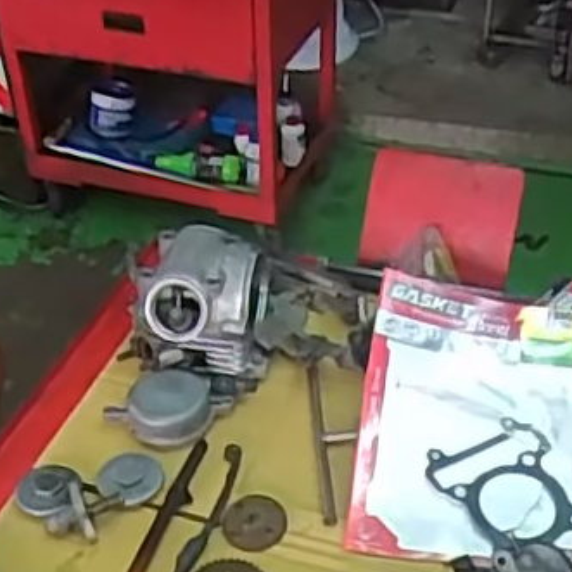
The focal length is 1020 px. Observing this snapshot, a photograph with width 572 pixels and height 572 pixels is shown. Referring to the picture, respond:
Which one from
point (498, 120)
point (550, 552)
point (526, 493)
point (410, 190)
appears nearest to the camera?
point (550, 552)

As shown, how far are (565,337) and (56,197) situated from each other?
1.734 metres

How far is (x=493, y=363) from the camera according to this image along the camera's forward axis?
900 millimetres

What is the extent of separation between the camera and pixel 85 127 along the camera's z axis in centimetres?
235.3

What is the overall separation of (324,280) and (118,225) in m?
1.441

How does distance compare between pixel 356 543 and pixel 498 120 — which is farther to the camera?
pixel 498 120

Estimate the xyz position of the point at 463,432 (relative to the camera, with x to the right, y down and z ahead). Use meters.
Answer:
(0.148, 0.123, 0.851)

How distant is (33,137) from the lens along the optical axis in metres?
2.297

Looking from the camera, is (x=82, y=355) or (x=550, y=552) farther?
(x=82, y=355)

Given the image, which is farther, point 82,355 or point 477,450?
point 82,355

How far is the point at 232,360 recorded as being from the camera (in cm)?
92.1

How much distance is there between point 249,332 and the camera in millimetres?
927

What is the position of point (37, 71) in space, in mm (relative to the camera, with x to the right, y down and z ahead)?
(-548, -469, 2274)

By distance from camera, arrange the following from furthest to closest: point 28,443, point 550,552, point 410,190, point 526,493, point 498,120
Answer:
point 498,120, point 410,190, point 28,443, point 526,493, point 550,552

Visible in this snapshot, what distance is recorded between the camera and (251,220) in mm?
2259

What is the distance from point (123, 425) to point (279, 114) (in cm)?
140.7

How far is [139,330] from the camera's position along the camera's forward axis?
3.030 ft

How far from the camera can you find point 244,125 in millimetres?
2419

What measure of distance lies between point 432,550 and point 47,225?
177.4 centimetres

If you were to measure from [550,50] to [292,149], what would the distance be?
79.9cm

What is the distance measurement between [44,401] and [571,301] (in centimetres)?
50.2

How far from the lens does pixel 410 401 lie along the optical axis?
86.6cm

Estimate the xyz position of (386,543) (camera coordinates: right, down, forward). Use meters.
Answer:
(0.077, 0.198, 0.777)
